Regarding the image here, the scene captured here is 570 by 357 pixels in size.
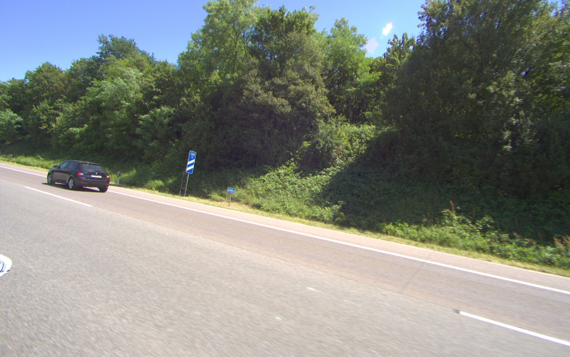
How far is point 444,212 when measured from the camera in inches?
542

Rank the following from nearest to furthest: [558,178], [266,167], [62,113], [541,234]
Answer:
[541,234], [558,178], [266,167], [62,113]

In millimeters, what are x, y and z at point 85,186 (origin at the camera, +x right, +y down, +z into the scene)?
(-9481, -16, 13828)

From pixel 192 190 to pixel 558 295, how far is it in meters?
20.5

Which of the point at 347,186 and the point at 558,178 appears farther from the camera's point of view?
the point at 347,186

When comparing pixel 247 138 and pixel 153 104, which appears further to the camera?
pixel 153 104

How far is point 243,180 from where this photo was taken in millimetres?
21124

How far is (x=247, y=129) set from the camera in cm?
2239

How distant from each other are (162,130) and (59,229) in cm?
2343

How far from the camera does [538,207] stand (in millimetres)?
12986

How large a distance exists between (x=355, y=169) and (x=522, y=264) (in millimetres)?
11021

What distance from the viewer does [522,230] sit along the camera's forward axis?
12.5 meters

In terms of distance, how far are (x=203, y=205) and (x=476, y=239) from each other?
42.5ft

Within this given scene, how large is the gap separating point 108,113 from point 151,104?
518 centimetres

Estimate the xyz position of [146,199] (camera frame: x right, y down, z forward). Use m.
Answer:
(-7.28, 0.65, 15.28)

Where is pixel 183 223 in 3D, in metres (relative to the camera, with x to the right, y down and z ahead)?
(-3.26, 1.12, 9.33)

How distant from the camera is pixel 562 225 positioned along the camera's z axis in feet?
40.7

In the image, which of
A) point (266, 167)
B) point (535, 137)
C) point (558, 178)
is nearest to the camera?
point (558, 178)

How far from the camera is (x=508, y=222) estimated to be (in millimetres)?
12516

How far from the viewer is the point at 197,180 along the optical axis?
2316 centimetres

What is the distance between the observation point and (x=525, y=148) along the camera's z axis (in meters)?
13.2

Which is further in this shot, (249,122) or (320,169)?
(249,122)

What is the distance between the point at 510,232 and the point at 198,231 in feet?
42.0
